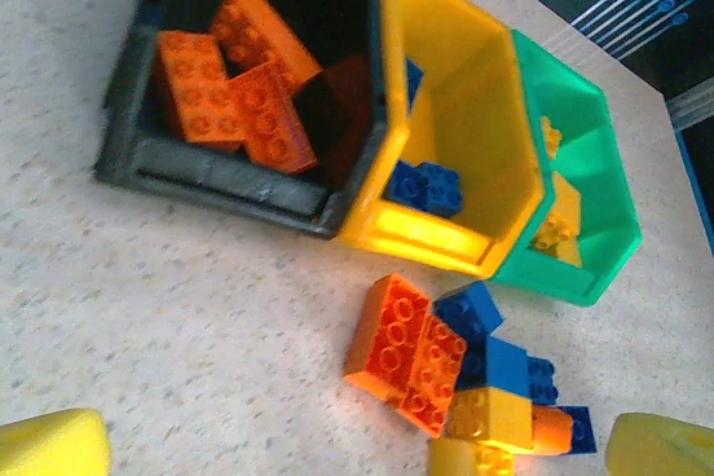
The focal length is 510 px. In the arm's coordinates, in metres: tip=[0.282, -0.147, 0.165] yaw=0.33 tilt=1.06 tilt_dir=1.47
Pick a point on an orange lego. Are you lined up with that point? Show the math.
Orange lego: pixel (252, 34)
Going straight down, the gripper lands at: (135, 463)
Gap right in the image ≈ 0.013 m
Gap up in the image ≈ 0.222 m
Image right, in the arm's axes = (cos(yaw), sin(yaw)) = (cos(0.33), sin(0.33)) = (0.946, 0.324)
Image up, in the arm's axes = (-sin(yaw), cos(yaw)) = (-0.324, 0.946)
Move = gap right · image right + gap up · image up = 0.013 · (0.946, 0.324) + 0.222 · (-0.324, 0.946) = (-0.060, 0.214) m
New position = tip + move = (0.282, -0.147) + (-0.060, 0.214) = (0.222, 0.067) m
Length of the move = √((-0.060)² + 0.214²) = 0.222 m
Lined up (within 0.02 m)? 0.222 ≥ 0.02, so no
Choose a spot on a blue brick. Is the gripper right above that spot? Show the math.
Blue brick: pixel (540, 369)
Going straight down, the gripper lands at: (135, 463)
Gap right in the image ≈ 0.245 m
Gap up in the image ≈ 0.068 m
Image right, in the arm's axes = (cos(yaw), sin(yaw)) = (cos(0.33), sin(0.33)) = (0.946, 0.324)
Image up, in the arm's axes = (-sin(yaw), cos(yaw)) = (-0.324, 0.946)
Move = gap right · image right + gap up · image up = 0.245 · (0.946, 0.324) + 0.068 · (-0.324, 0.946) = (0.210, 0.144) m
New position = tip + move = (0.282, -0.147) + (0.210, 0.144) = (0.492, -0.003) m
Length of the move = √(0.210² + 0.144²) = 0.255 m
Lined up (within 0.02 m)? 0.255 ≥ 0.02, so no
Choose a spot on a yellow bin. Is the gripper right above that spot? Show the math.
Yellow bin: pixel (466, 124)
Going straight down, the gripper lands at: (135, 463)
Gap right in the image ≈ 0.179 m
Gap up in the image ≈ 0.235 m
Image right, in the arm's axes = (cos(yaw), sin(yaw)) = (cos(0.33), sin(0.33)) = (0.946, 0.324)
Image up, in the arm's axes = (-sin(yaw), cos(yaw)) = (-0.324, 0.946)
Move = gap right · image right + gap up · image up = 0.179 · (0.946, 0.324) + 0.235 · (-0.324, 0.946) = (0.093, 0.280) m
New position = tip + move = (0.282, -0.147) + (0.093, 0.280) = (0.375, 0.133) m
Length of the move = √(0.093² + 0.280²) = 0.295 m
Lined up (within 0.02 m)? 0.295 ≥ 0.02, so no
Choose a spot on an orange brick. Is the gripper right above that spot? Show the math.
Orange brick: pixel (189, 71)
Going straight down, the gripper lands at: (135, 463)
Gap right in the image ≈ -0.016 m (measured in the arm's xy plane; from this camera angle, the point appears right of the landing spot)
Gap up in the image ≈ 0.182 m
Image right, in the arm's axes = (cos(yaw), sin(yaw)) = (cos(0.33), sin(0.33)) = (0.946, 0.324)
Image up, in the arm's axes = (-sin(yaw), cos(yaw)) = (-0.324, 0.946)
Move = gap right · image right + gap up · image up = -0.016 · (0.946, 0.324) + 0.182 · (-0.324, 0.946) = (-0.074, 0.167) m
New position = tip + move = (0.282, -0.147) + (-0.074, 0.167) = (0.208, 0.020) m
Length of the move = √((-0.074)² + 0.167²) = 0.183 m
Lined up (within 0.02 m)? 0.183 ≥ 0.02, so no
